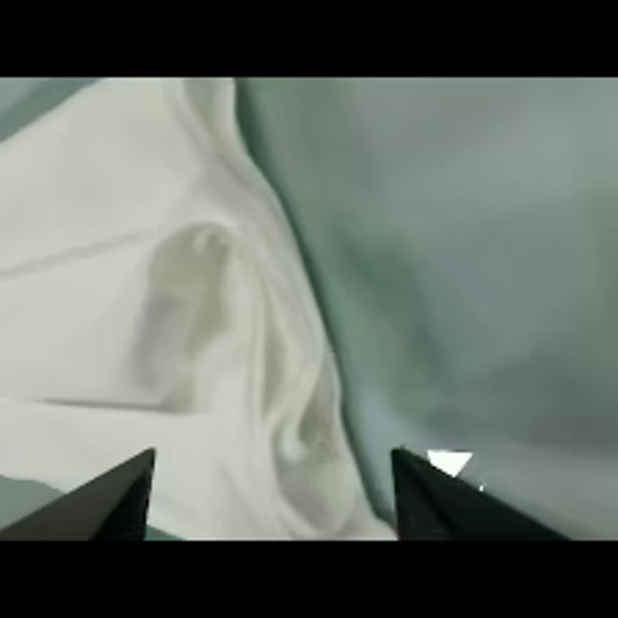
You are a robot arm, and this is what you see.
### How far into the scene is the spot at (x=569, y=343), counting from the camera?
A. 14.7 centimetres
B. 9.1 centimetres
A

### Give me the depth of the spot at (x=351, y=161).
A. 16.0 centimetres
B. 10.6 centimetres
A

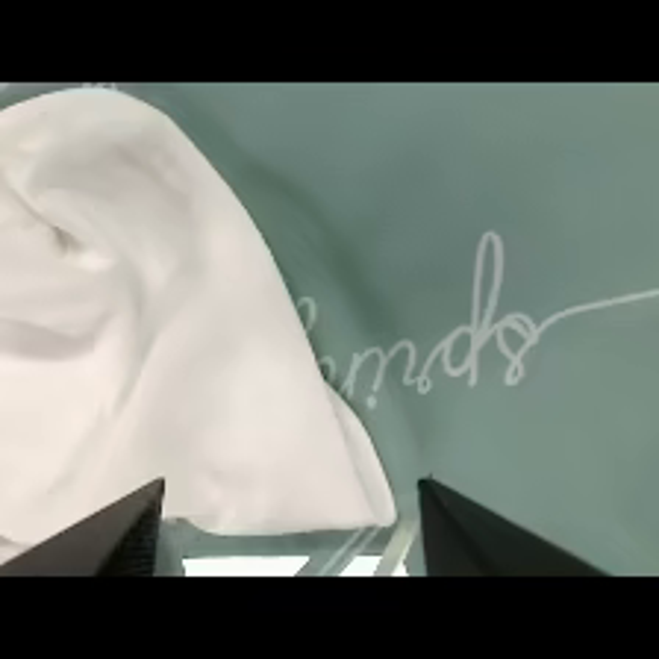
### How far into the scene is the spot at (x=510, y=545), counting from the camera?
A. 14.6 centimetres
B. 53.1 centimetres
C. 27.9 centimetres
A

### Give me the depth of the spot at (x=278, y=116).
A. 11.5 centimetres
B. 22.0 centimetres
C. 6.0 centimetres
B

